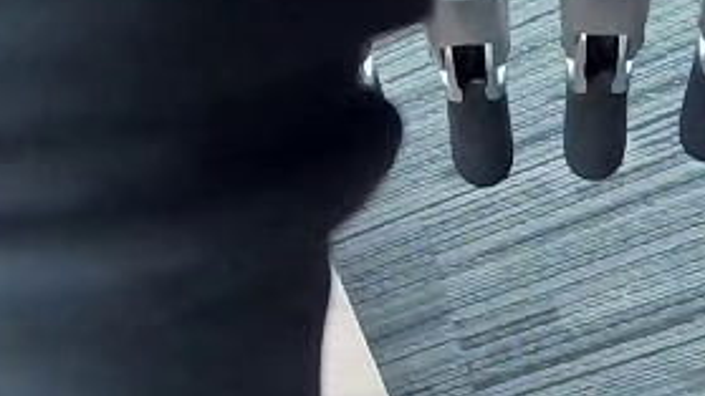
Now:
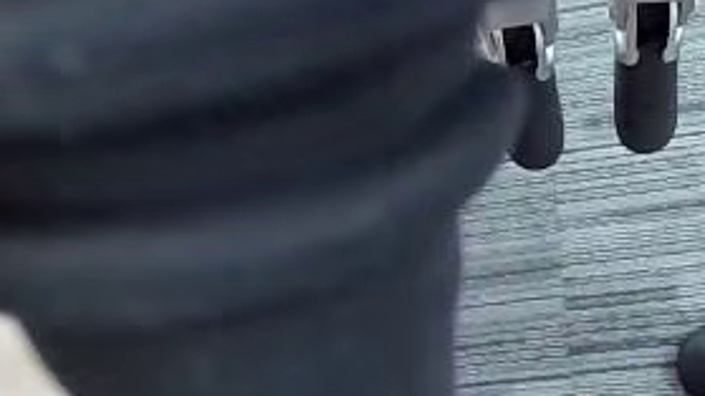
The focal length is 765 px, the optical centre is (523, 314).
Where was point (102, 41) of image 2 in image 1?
on the gripper
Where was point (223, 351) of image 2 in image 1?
on the gripper
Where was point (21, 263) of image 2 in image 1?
on the gripper
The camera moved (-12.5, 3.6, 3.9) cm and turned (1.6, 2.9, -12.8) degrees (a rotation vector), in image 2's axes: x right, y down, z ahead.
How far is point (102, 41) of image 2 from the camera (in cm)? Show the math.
In image 1: it moves with the camera, so can't triangulate
Depth ≈ 4.0 cm
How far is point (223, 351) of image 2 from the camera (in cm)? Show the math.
In image 1: it moves with the camera, so can't triangulate
Depth ≈ 4.8 cm
